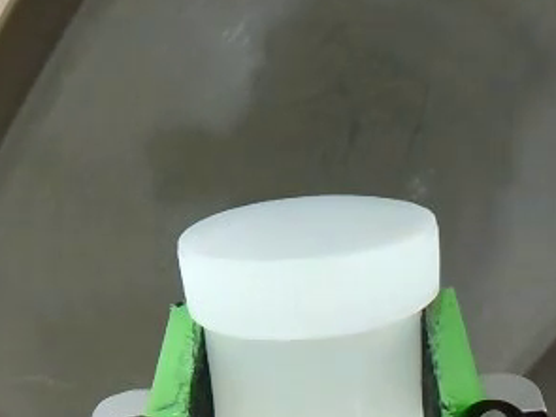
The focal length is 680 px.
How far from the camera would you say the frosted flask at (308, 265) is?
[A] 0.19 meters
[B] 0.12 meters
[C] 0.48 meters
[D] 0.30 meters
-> [B]
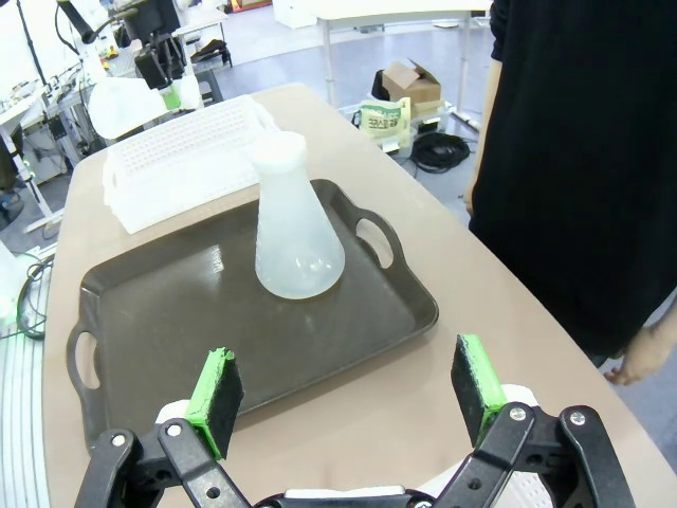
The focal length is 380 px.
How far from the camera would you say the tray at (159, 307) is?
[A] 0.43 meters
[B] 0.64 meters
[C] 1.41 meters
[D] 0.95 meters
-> [A]
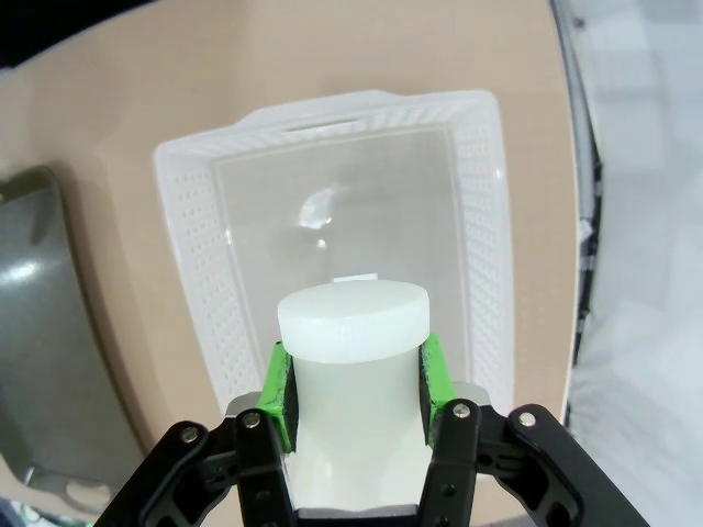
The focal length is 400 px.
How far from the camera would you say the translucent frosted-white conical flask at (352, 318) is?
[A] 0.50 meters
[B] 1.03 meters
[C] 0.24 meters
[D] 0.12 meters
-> [D]
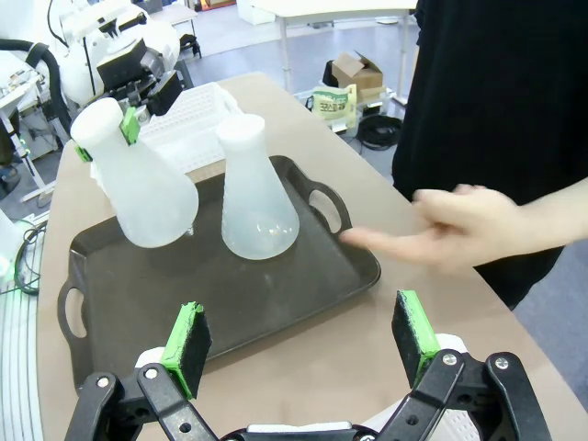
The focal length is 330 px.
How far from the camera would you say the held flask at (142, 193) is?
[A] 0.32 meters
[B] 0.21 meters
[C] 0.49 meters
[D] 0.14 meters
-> [A]
